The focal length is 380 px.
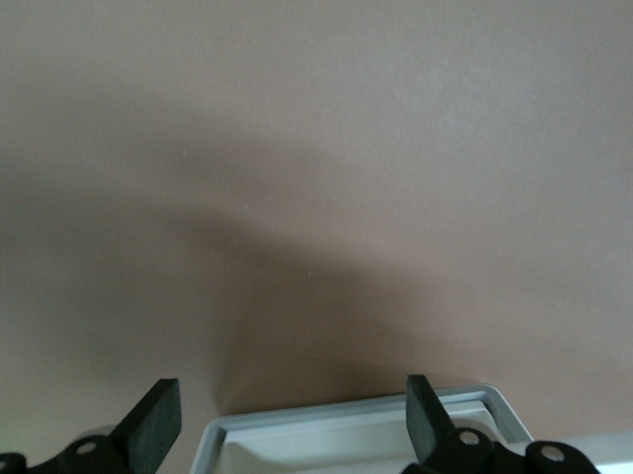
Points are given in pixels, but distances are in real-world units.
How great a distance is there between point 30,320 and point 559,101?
0.49 meters

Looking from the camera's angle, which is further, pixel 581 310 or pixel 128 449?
pixel 581 310

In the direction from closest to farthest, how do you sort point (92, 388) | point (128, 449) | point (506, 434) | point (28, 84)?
point (128, 449)
point (28, 84)
point (506, 434)
point (92, 388)

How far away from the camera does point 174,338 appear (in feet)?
1.17

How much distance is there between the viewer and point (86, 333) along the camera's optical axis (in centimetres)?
35.4

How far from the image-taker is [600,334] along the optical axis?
35.6cm

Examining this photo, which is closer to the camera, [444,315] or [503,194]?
[503,194]

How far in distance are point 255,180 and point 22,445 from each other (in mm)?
378

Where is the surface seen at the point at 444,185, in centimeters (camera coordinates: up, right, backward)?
(4.6, 10.1, -31.0)

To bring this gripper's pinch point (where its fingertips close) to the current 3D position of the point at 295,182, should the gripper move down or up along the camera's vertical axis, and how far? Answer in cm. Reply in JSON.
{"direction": "up", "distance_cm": 11.0}

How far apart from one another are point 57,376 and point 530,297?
0.45 metres

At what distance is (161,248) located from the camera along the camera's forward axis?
327mm

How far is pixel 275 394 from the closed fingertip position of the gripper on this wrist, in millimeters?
233

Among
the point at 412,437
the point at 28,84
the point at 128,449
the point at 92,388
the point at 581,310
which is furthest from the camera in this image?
the point at 92,388

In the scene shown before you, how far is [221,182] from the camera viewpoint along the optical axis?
1.012 feet

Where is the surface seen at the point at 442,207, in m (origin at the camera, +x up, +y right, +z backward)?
(0.028, 0.102, -0.316)

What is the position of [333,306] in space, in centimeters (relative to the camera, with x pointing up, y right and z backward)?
(-5.9, 1.3, -34.5)

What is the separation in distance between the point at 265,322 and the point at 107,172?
0.600 feet

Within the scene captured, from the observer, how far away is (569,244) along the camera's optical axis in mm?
327

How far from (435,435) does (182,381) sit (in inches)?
12.54

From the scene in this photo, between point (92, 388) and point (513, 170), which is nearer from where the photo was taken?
point (513, 170)

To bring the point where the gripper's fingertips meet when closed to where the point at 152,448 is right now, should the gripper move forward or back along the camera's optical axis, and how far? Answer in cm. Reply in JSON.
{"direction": "back", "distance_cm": 3.9}

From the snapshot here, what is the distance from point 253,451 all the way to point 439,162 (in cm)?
31.4

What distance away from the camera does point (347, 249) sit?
0.33 m

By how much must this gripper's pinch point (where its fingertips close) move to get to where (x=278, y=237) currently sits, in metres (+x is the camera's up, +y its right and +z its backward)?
(0.066, -0.024, -0.160)

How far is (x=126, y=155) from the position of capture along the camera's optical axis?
30.1cm

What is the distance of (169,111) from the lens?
0.953 feet
